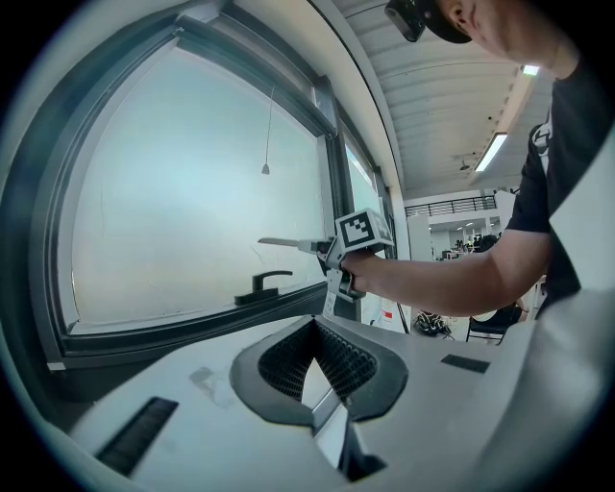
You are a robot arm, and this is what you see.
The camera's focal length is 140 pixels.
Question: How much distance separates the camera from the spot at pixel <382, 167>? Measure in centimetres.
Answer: 209.0 cm or so.

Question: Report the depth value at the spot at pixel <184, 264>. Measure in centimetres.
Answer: 23.4 cm, roughly.

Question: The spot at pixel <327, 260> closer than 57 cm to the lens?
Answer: yes

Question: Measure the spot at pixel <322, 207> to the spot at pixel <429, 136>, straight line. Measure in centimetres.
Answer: Straight line: 247.2 cm.

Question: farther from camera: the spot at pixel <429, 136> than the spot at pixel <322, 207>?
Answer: yes

